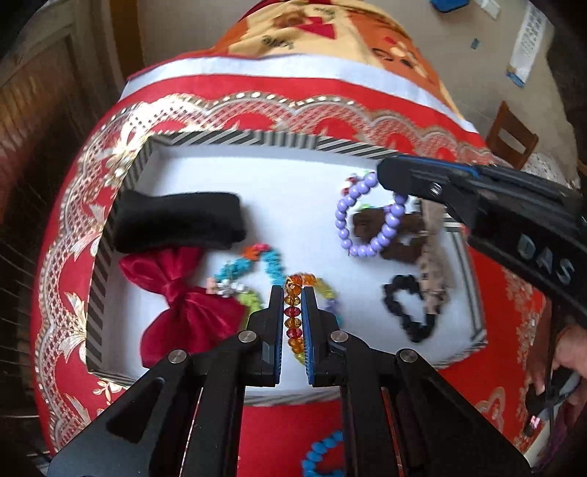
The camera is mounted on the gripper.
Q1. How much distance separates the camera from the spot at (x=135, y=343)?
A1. It's roughly 13.1 cm from the lens.

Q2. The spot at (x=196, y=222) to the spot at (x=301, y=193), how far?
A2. About 10.7 cm, straight-line.

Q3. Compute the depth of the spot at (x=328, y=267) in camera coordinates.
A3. Roughly 18.7 cm from the viewpoint.

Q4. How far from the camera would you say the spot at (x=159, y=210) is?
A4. The spot at (x=159, y=210) sits about 14.1 cm away.

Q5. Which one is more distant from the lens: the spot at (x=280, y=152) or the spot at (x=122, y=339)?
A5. The spot at (x=280, y=152), by depth.

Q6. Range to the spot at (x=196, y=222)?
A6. I'd estimate 15.3 cm.

